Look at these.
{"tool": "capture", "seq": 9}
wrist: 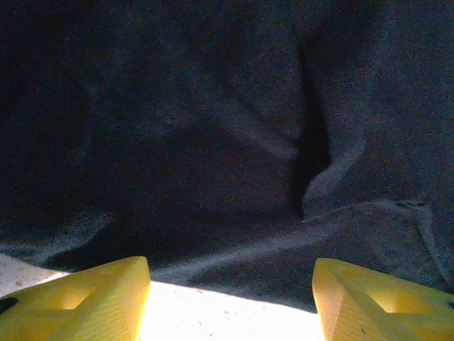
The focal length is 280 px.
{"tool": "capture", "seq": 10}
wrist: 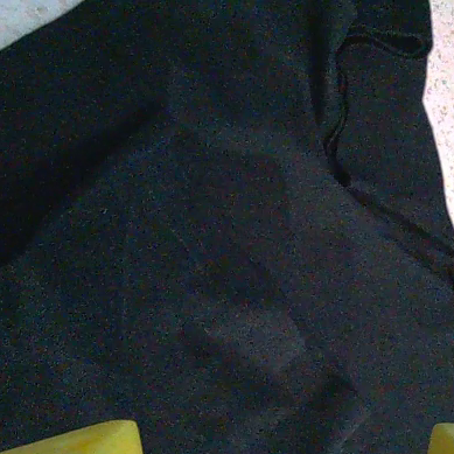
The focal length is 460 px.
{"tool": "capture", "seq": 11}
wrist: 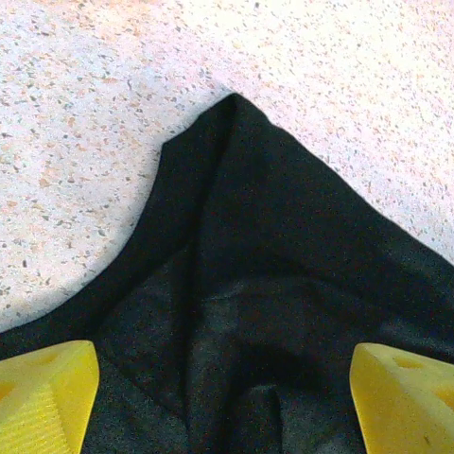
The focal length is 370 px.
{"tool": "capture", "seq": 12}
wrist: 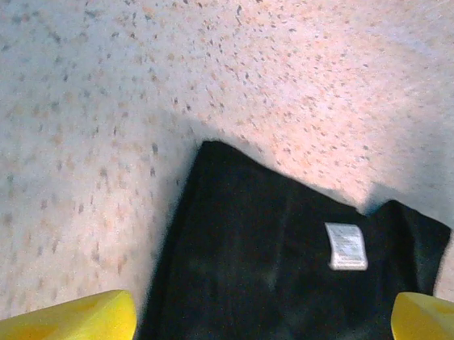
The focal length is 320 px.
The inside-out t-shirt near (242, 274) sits 0.066 m from the gripper's fingertips.
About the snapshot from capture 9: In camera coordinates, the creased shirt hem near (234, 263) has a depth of 0.140 m.
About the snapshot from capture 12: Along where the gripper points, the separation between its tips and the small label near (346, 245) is 0.093 m.
